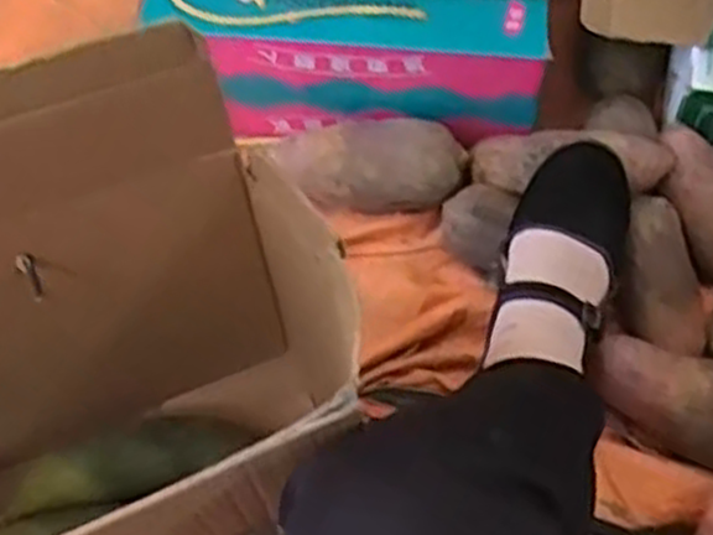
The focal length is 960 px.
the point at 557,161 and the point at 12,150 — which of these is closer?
the point at 12,150

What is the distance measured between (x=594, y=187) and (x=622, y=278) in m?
0.079

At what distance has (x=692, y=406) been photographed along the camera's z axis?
70.2 cm

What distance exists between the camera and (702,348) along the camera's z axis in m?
0.755

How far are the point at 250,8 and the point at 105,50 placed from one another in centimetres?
46.2

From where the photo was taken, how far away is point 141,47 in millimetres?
366

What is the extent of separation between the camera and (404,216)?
83.9cm

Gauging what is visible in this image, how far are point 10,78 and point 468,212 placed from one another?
486 mm

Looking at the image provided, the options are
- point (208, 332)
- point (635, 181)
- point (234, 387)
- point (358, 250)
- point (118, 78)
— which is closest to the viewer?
point (118, 78)

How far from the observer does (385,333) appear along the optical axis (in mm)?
771

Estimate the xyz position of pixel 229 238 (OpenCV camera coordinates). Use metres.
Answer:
(-0.067, -0.015, 0.509)

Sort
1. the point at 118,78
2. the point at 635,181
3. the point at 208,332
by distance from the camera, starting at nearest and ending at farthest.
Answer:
the point at 118,78 → the point at 208,332 → the point at 635,181

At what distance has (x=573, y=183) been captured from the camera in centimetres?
73.0

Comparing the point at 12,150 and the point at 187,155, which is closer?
the point at 12,150

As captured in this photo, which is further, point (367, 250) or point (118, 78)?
point (367, 250)

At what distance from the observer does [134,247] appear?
19.26 inches

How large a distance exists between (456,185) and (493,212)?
61mm

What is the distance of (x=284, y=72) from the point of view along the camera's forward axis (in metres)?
0.815

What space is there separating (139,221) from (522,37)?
42.1cm

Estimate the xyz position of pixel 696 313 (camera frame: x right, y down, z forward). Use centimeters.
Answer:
(27.1, 3.7, 76.0)

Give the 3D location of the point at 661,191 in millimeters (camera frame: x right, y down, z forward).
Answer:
(248, -62, 773)

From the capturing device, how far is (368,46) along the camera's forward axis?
788 millimetres

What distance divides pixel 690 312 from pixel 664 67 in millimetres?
235
